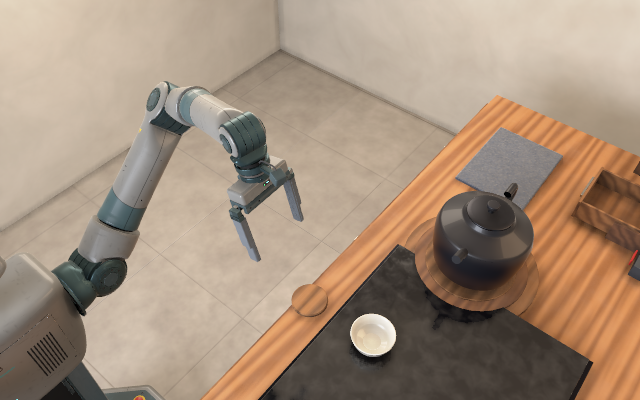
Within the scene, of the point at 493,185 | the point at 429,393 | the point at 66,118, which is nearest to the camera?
the point at 429,393

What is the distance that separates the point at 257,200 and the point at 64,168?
2438mm

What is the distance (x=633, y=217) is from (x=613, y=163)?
0.28 metres

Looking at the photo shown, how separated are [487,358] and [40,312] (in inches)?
44.14

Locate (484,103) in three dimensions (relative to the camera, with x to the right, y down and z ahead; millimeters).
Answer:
(970, -569, 3270)

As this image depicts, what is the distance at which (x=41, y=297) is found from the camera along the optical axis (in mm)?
1180

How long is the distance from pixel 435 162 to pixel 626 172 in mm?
696

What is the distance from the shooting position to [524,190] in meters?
1.95

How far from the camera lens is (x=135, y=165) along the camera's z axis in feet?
4.16

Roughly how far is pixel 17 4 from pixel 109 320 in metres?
1.50

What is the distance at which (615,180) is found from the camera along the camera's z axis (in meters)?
1.91

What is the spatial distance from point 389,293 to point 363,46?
235.0 cm

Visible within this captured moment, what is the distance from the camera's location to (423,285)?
1.67 meters

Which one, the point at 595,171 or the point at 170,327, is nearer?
the point at 595,171

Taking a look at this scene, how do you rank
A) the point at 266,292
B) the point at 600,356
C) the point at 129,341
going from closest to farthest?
the point at 600,356 < the point at 129,341 < the point at 266,292

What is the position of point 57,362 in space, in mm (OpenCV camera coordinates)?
(-614, 380, 1296)

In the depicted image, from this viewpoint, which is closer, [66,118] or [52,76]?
[52,76]

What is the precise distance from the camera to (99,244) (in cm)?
127.5

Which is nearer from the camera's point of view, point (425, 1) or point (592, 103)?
point (592, 103)

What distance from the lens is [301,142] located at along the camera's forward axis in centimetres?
348.4

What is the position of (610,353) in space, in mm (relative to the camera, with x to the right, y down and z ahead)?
(816, 431, 1557)

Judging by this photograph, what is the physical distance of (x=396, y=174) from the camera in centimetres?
330.3

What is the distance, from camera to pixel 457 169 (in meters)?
2.04
